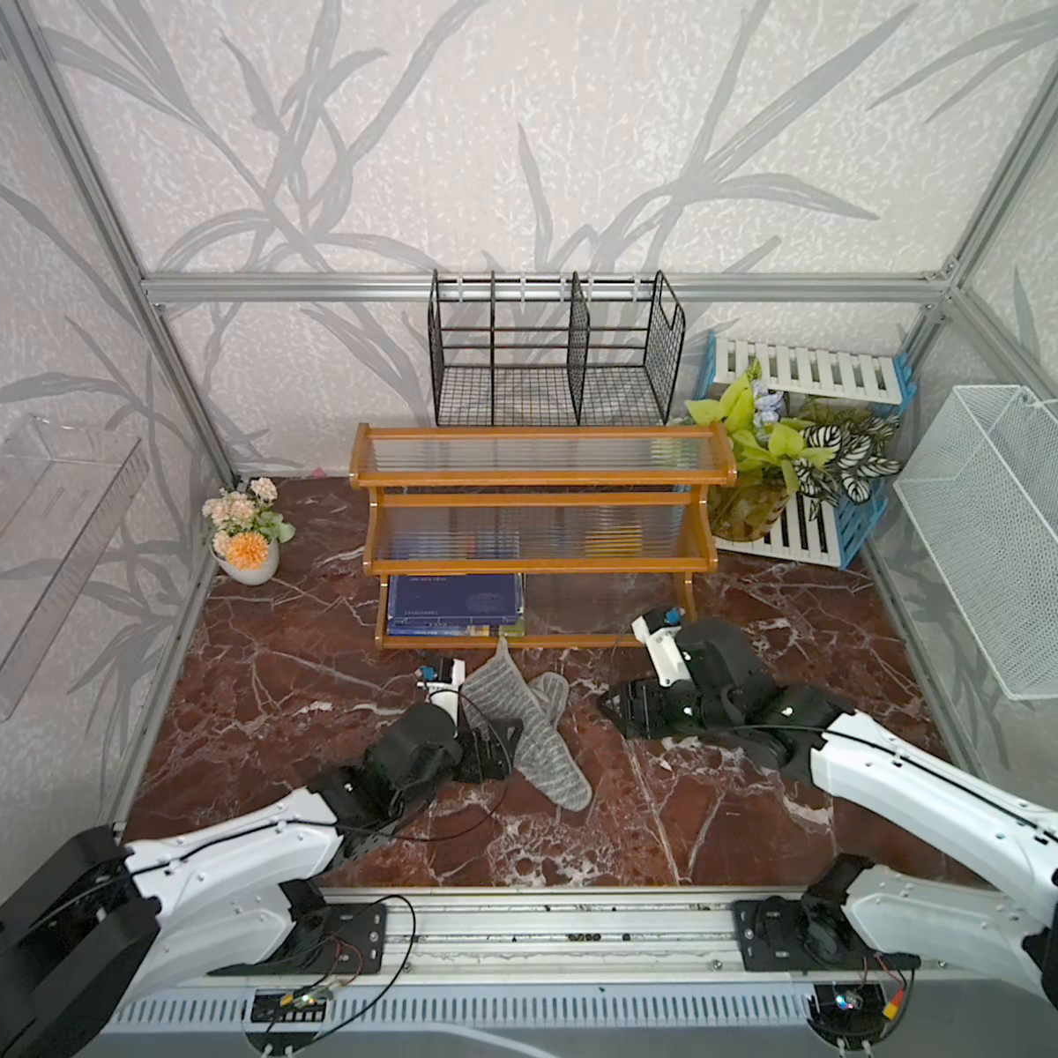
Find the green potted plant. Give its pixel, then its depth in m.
(780, 454), 0.927 m
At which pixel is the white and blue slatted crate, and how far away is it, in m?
(882, 386), 0.975 m
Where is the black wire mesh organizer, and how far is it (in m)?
(507, 351), 1.073 m
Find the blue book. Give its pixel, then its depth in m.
(492, 606), 0.995 m
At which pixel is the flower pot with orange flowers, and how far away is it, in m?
(246, 533), 0.993 m
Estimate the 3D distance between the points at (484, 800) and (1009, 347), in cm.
91.7
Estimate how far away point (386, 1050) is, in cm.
69.9
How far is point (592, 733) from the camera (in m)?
0.911
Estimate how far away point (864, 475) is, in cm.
91.0
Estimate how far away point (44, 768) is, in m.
0.795
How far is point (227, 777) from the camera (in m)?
0.878
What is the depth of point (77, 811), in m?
0.841
